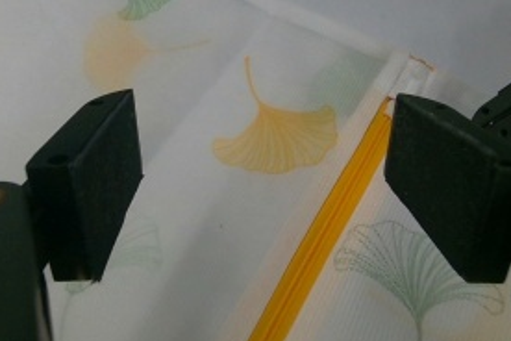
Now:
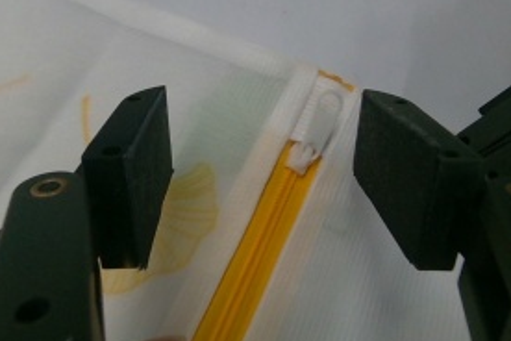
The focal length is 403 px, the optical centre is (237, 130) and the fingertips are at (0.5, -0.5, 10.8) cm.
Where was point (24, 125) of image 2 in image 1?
[206, 72]
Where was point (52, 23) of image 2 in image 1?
[222, 9]
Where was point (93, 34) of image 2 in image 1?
[250, 18]
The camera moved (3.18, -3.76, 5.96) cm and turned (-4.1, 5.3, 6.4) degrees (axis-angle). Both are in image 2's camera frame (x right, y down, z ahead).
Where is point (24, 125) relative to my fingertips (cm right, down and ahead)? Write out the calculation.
Match in image 1: (206, 72)
Lens distortion: small
Corrected for the turn = (206, 72) rotated by (4.1, -5.3, -6.4) degrees = (159, 47)
Shift in x = 159 - 24 = 135 px
Pixels from centre = 159 - 237 = -78 px
Depth = (focal length * move right - pixels from centre * move ahead) / shift = (403 * 3.18 - (-78) * 5.96) / 135 = (1281.54 - (-464.88)) / 135 = 1746.42 / 135 = 12.9 cm
Right of the camera = (x - centre x) * depth / focal length = (24 - 237) * 12.9 / 403 = -6.8 cm
Down from the camera = (y - centre y) * depth / focal length = (125 - 130) * 12.9 / 403 = -0.2 cm
From the fingertips = (right, down, depth) - fingertips = (-6.8, -0.2, 12.9) - (0.5, -0.5, 10.8) = (-7.3, 0.3, 2.1) cm
If I closed now, would that point be between the fingertips? no
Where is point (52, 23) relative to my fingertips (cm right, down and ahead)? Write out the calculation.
Match in image 1: (222, 9)
Lens distortion: small
Corrected for the turn = (222, 9) rotated by (4.1, -5.3, -6.4) degrees = (168, -20)
Shift in x = 168 - 52 = 116 px
Pixels from centre = 168 - 237 = -69 px
Depth = (focal length * move right - pixels from centre * move ahead) / shift = (403 * 3.18 - (-69) * 5.96) / 116 = (1281.54 - (-411.24)) / 116 = 1692.78 / 116 = 14.6 cm
Right of the camera = (x - centre x) * depth / focal length = (52 - 237) * 14.6 / 403 = -6.7 cm
Down from the camera = (y - centre y) * depth / focal length = (23 - 130) * 14.6 / 403 = -3.9 cm
From the fingertips = (right, down, depth) - fingertips = (-6.7, -3.9, 14.6) - (0.5, -0.5, 10.8) = (-7.2, -3.4, 3.8) cm
If I closed now, would that point be between the fingertips? no
